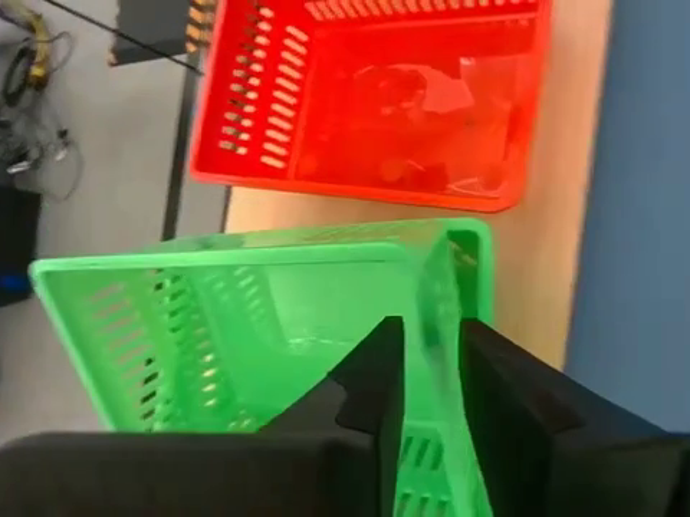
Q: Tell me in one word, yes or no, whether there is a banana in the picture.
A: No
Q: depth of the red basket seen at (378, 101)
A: Around 256 millimetres
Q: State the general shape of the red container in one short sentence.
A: The red container is roughly rectangular.
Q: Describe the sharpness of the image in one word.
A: Blurry
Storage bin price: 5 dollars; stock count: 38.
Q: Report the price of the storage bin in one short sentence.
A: The storage bin costs 5 dollars.
